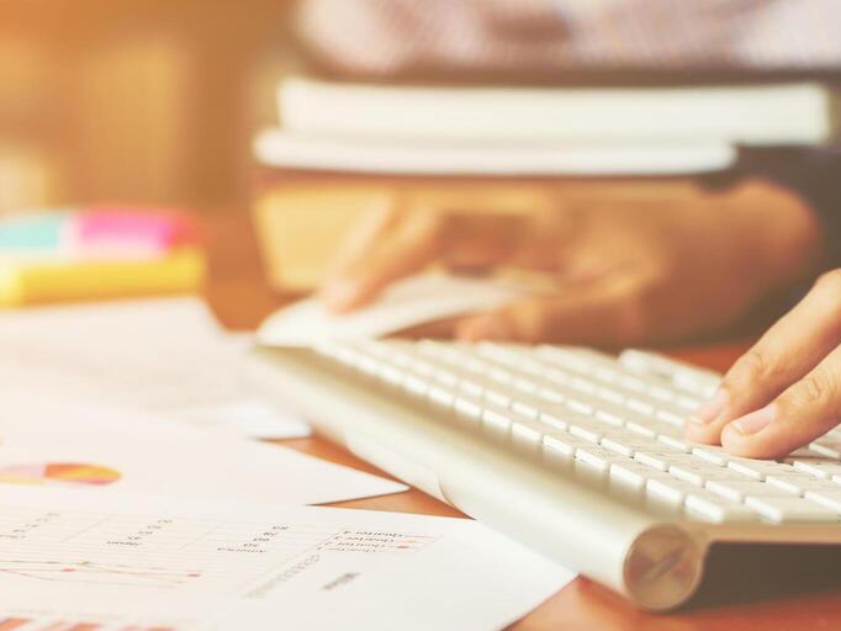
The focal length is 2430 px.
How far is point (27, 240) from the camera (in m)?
0.816
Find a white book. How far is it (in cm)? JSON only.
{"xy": [583, 115], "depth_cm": 77.1}
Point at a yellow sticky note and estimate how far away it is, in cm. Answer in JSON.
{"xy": [69, 277], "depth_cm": 81.5}
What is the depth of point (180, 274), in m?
0.836
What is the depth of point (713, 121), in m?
0.766
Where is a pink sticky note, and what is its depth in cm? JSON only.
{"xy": [132, 231], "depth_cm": 83.5}
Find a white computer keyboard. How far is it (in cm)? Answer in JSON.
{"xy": [651, 456], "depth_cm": 50.4}
